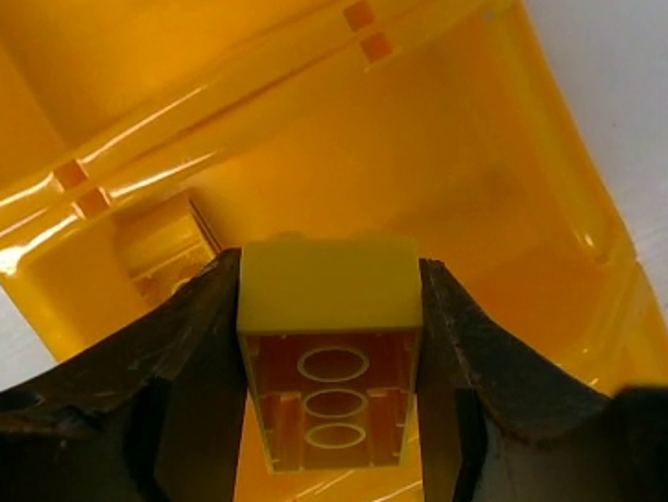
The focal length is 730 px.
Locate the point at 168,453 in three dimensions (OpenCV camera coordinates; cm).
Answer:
(-2.0, 2.4, 8.9)

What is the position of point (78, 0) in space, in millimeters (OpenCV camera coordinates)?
(-91, -89, 254)

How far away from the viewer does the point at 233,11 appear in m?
0.257

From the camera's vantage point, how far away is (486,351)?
0.308 feet

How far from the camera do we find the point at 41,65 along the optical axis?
10.19 inches

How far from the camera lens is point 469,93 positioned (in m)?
0.267

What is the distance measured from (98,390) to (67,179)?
12.9cm

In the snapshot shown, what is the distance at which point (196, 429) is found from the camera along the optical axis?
103 mm

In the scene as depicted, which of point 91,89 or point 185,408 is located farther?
point 91,89

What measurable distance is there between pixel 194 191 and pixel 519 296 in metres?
0.126

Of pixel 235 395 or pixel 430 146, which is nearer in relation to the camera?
pixel 235 395

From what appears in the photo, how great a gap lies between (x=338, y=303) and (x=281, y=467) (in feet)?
0.200

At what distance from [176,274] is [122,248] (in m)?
0.021

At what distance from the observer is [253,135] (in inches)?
7.86

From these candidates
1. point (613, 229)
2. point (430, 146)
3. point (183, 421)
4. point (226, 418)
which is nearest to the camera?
point (183, 421)

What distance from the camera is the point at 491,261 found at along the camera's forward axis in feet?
0.949

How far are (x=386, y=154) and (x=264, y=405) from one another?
0.148 meters

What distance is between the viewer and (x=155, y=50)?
26.0cm

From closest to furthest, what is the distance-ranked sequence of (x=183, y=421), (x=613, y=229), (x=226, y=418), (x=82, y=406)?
(x=82, y=406)
(x=183, y=421)
(x=226, y=418)
(x=613, y=229)

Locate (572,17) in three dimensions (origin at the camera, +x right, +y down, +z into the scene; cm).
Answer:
(9.2, -8.9, 26.8)

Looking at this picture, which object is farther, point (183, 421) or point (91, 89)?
point (91, 89)

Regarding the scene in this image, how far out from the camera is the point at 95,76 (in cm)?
26.1

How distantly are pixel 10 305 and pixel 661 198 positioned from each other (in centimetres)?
26.3
